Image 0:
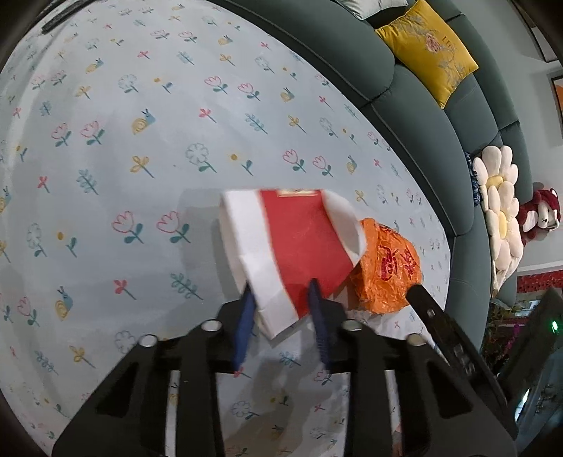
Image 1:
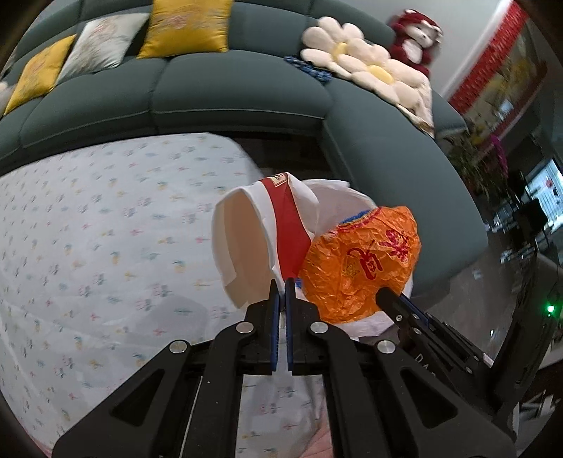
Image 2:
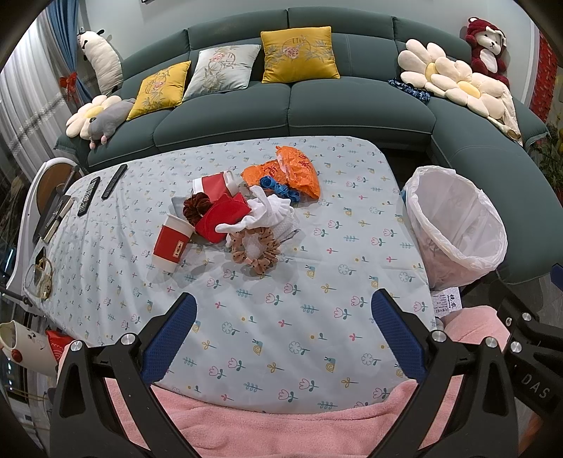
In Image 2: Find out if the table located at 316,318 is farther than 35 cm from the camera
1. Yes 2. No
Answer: 2.
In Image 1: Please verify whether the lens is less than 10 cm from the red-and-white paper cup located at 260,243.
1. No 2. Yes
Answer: 1.
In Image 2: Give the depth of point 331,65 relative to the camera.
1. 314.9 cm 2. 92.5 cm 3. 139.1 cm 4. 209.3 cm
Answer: 2.
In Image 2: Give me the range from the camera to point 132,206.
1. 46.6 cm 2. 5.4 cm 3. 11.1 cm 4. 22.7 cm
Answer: 1.
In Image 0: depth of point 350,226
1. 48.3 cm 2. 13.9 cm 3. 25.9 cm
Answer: 2.
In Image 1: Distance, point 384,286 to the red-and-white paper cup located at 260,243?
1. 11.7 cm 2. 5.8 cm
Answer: 1.
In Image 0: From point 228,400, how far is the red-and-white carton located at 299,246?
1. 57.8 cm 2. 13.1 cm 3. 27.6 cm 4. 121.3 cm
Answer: 2.
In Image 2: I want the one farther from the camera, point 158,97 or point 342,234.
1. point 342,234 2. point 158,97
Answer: 2.
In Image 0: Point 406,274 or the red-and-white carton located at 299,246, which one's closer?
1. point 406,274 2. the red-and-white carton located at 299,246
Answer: 2.
